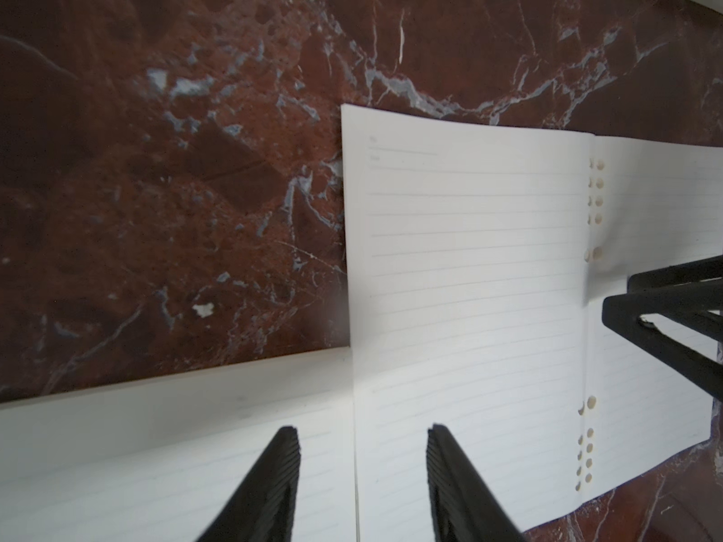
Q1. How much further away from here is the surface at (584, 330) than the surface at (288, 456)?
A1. It's 9.6 cm farther away.

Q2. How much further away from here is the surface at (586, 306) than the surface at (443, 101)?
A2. It's 4.4 cm farther away.

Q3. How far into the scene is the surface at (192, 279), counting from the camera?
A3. It's roughly 10.7 cm from the lens.

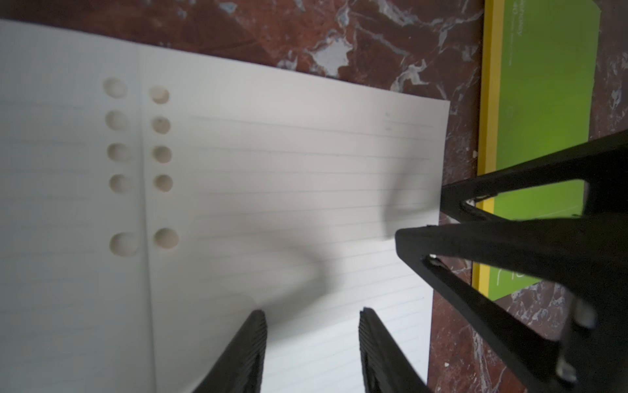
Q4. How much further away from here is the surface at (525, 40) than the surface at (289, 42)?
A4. It's 5.6 cm farther away.

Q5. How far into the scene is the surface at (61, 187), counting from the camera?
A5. It's roughly 7.1 cm from the lens.

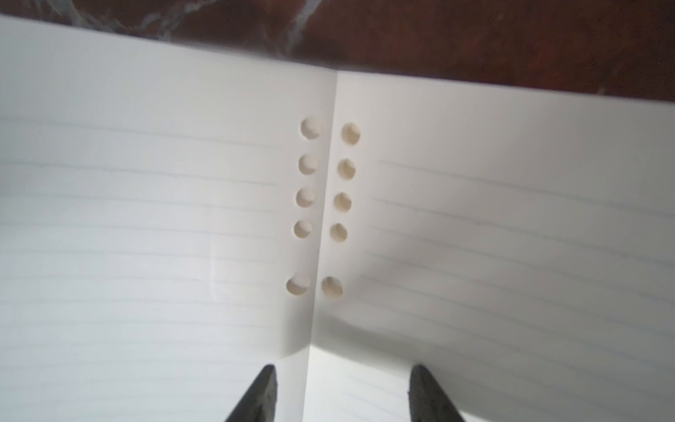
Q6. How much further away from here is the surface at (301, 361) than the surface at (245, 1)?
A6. It's 2.3 cm farther away.

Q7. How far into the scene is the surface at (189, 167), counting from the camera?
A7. It's roughly 8.8 cm from the lens.

